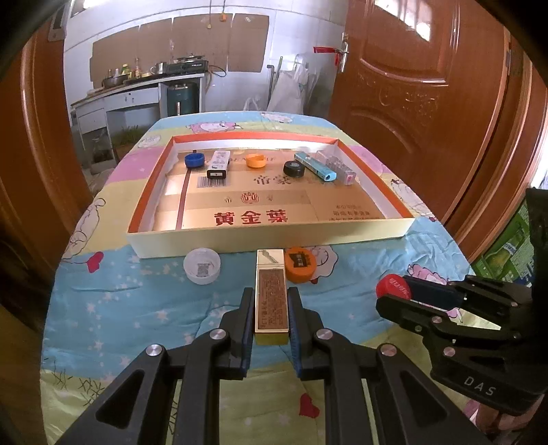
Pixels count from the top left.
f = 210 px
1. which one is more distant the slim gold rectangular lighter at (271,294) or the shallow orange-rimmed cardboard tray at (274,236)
The shallow orange-rimmed cardboard tray, I'd say.
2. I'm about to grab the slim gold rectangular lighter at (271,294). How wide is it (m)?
It's about 0.017 m across.
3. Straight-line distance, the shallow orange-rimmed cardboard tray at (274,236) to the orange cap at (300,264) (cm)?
Approximately 3.3 cm.
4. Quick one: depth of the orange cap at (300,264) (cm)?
Roughly 17.1 cm from the viewpoint.
